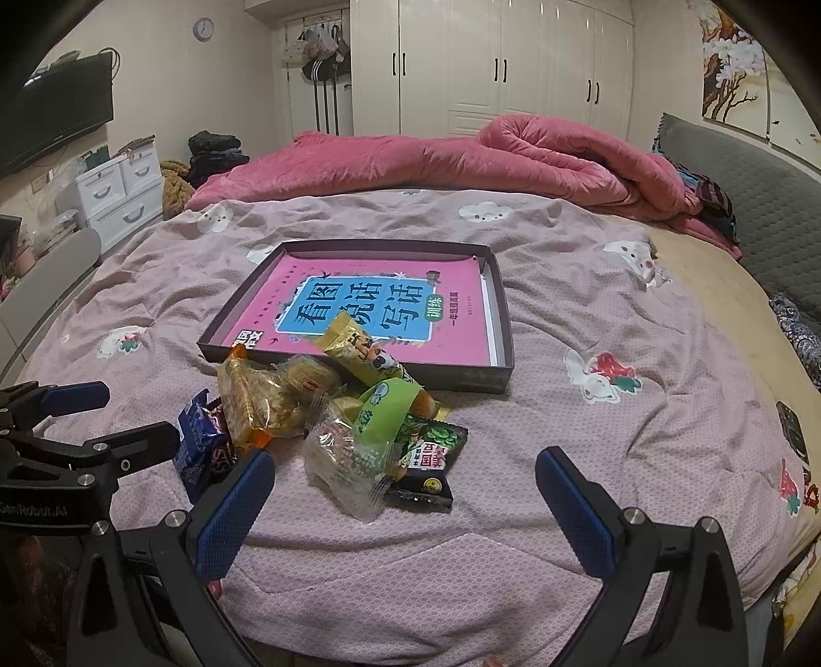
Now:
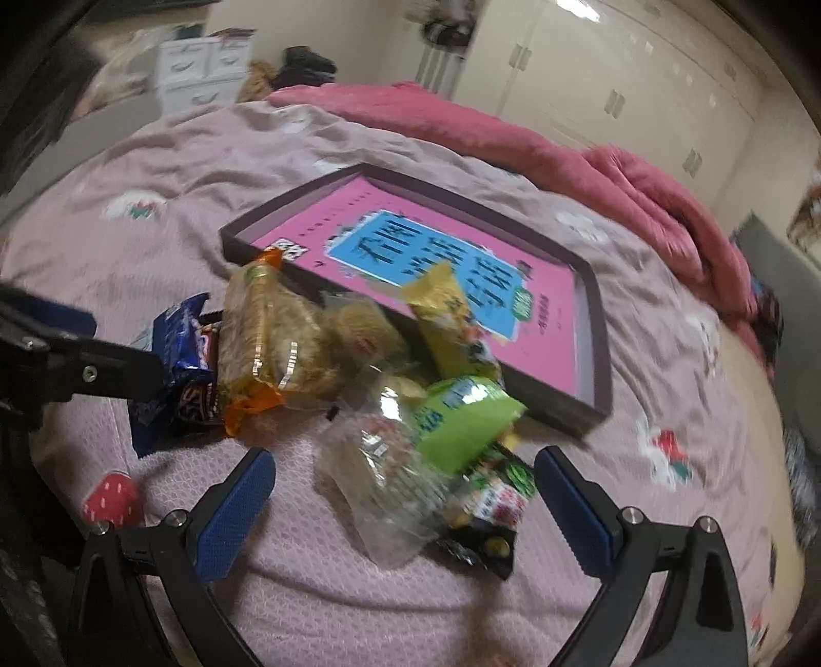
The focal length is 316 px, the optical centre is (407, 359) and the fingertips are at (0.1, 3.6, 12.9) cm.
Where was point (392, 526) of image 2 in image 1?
[360, 491]
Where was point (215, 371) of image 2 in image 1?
[228, 433]
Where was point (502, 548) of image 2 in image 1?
[436, 484]
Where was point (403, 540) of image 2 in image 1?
[369, 498]
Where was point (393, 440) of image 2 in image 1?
[336, 434]
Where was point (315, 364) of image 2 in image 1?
[283, 408]
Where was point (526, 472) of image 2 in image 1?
[448, 431]
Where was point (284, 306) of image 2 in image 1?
[254, 380]
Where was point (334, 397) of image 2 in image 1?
[303, 424]
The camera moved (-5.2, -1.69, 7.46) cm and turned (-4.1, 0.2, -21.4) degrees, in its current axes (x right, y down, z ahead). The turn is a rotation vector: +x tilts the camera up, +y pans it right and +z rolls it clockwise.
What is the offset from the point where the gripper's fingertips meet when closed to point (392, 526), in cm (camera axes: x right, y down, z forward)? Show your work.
Match in image 1: (360, 491)
Lens distortion: too large to triangulate
Estimated depth ≈ 11.2 cm
Right of the camera ≈ -0.6 cm
Down from the camera ≈ 6.6 cm
From the fingertips = (right, down, depth) - fingertips = (-0.6, 6.6, 11.2) - (0.1, 3.6, 12.9) = (-0.7, 3.0, -1.7) cm
Would closing now pinch that exact spot? no
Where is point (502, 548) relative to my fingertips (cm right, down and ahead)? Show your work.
Match in image 1: (436, 484)
Lens distortion: too large to triangulate
Estimated depth ≈ 11.7 cm
Right of the camera ≈ 4.2 cm
Down from the camera ≈ 8.4 cm
From the fingertips = (right, down, depth) - fingertips = (4.2, 8.4, 11.7) - (0.1, 3.6, 12.9) = (4.1, 4.8, -1.2) cm
Would closing now pinch that exact spot? no
